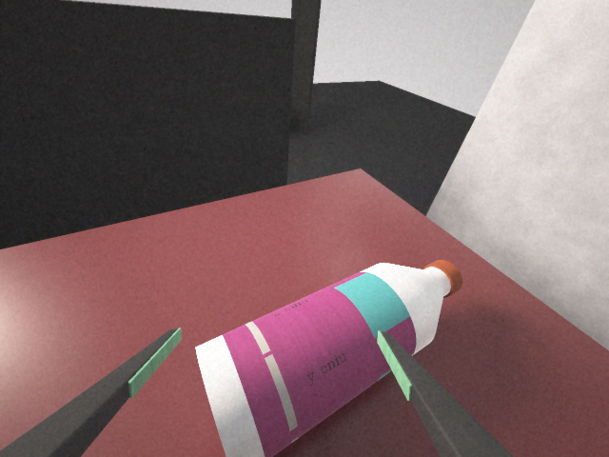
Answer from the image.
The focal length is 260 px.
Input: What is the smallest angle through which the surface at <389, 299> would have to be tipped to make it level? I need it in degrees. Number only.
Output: 10
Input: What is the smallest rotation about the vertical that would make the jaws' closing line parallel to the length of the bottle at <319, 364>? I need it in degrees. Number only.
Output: 31
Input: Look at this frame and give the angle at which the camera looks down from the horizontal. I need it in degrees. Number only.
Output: 41
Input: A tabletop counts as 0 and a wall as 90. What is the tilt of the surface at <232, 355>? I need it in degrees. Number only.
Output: 14
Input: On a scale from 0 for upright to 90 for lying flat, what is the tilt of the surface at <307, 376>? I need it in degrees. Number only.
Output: 58
